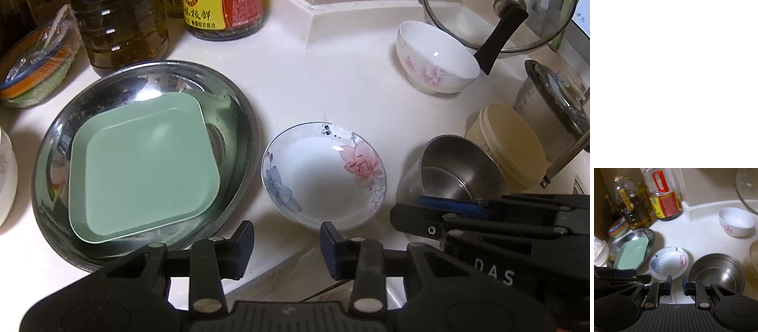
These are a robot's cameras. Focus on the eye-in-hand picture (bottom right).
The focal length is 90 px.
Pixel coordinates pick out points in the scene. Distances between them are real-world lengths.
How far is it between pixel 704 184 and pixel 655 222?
0.28 metres

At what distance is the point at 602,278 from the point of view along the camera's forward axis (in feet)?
0.31

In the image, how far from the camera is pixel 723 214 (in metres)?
0.27

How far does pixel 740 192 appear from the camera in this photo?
28.5 centimetres

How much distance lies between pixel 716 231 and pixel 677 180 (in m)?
0.26

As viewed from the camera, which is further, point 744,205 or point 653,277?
point 744,205

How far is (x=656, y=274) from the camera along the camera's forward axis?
22.8cm

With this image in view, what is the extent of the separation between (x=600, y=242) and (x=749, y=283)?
1.802 feet

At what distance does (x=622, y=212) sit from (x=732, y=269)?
0.44 metres

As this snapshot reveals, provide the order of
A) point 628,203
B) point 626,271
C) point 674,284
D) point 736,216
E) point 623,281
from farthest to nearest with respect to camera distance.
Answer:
point 628,203, point 736,216, point 674,284, point 626,271, point 623,281

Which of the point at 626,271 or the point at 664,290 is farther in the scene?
the point at 626,271

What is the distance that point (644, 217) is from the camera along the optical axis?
0.38 meters

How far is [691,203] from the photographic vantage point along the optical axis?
317mm

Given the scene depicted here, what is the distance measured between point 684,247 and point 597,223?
0.47 m

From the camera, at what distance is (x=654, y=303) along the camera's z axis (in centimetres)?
5.7

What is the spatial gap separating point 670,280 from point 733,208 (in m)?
0.32

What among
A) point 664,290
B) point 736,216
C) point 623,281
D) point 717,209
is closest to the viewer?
point 664,290

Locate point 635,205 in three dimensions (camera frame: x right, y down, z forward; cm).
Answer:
(-16.1, -18.1, 32.8)

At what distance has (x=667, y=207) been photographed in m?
0.36

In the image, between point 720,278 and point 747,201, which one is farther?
point 747,201

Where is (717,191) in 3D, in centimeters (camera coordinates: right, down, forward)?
(16.0, -22.6, 28.8)

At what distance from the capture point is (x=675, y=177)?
0.33 m

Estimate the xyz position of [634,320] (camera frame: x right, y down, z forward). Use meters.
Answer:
(-0.023, 0.038, 0.038)
